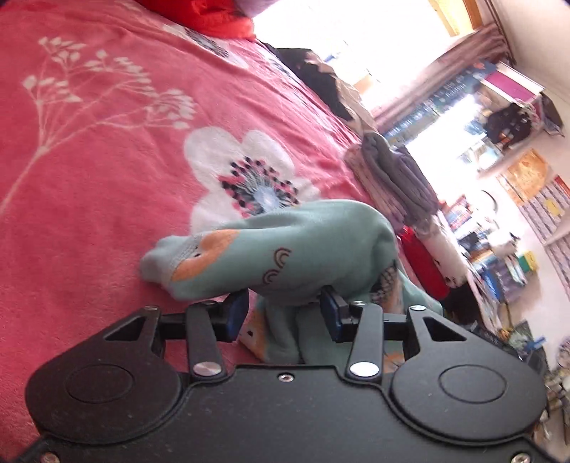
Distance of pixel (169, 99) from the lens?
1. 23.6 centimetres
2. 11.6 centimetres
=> 1. 23.6 centimetres
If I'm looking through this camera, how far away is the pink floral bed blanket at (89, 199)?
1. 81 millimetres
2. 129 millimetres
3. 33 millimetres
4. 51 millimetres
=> 2. 129 millimetres
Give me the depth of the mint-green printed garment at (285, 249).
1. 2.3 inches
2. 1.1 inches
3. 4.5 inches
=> 3. 4.5 inches
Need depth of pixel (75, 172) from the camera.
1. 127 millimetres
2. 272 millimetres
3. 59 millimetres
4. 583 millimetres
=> 1. 127 millimetres
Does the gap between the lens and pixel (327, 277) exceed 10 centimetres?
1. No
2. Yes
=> 2. Yes
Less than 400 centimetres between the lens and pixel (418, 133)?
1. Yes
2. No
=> 1. Yes
